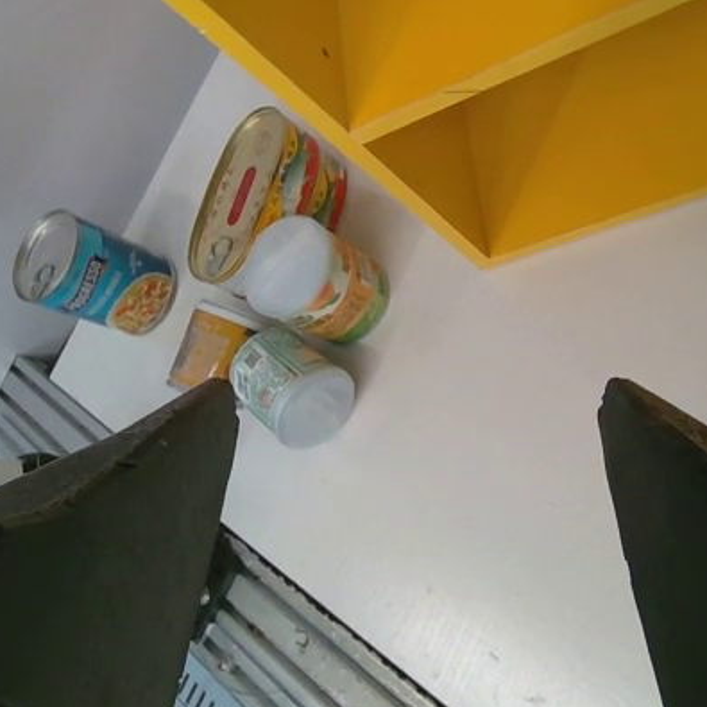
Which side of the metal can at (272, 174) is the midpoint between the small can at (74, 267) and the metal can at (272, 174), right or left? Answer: left
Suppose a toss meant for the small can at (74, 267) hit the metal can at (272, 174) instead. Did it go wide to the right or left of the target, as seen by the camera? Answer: right
